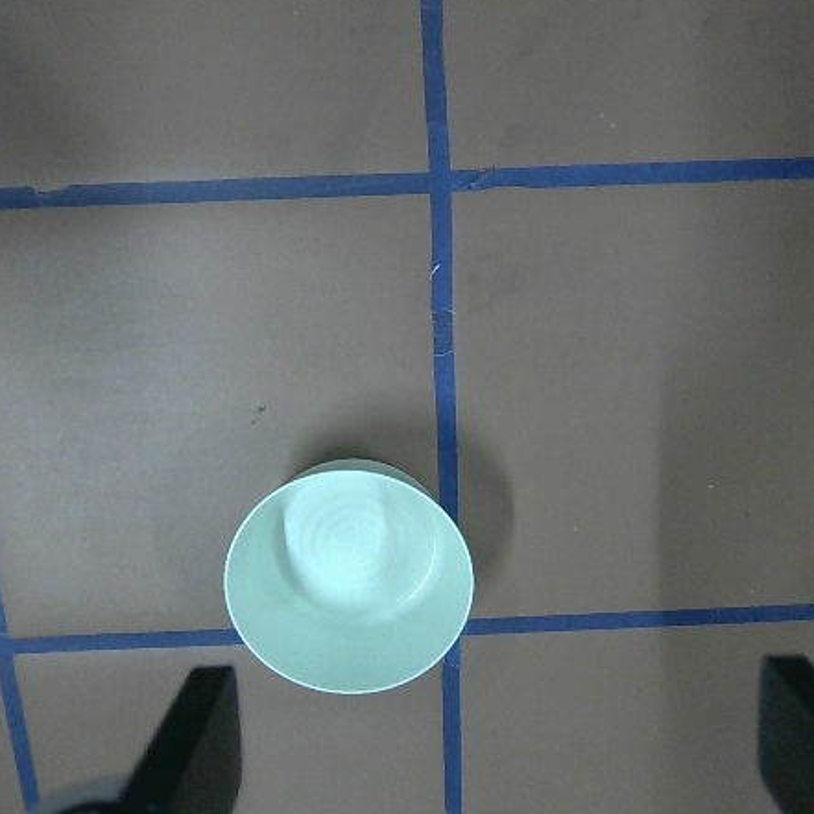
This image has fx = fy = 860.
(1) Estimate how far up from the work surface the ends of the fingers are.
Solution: roughly 10.8 in
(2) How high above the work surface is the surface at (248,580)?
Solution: roughly 1.1 in
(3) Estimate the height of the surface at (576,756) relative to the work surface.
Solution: roughly 0.0 in
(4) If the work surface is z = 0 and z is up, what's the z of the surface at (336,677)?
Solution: roughly 1.4 in
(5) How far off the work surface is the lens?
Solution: roughly 16.3 in
